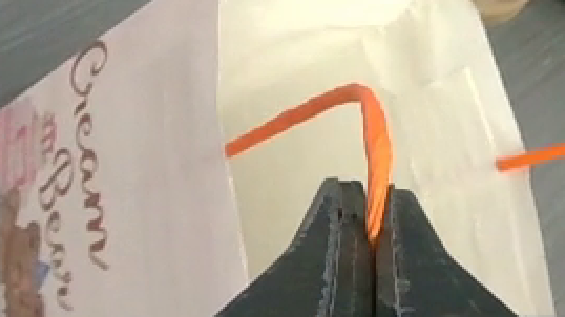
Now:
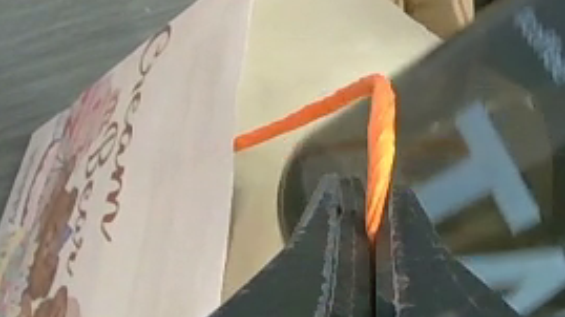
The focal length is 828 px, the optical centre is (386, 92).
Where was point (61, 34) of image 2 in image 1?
hidden
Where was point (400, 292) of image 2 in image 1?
on the gripper
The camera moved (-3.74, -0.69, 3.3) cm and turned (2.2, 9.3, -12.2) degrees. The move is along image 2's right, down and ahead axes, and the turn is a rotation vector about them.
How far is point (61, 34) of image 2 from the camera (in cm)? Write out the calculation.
In image 1: hidden, so can't triangulate
Estimated depth ≈ 46.9 cm
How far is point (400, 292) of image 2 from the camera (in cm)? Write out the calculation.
In image 1: it moves with the camera, so can't triangulate
Estimated depth ≈ 8.9 cm
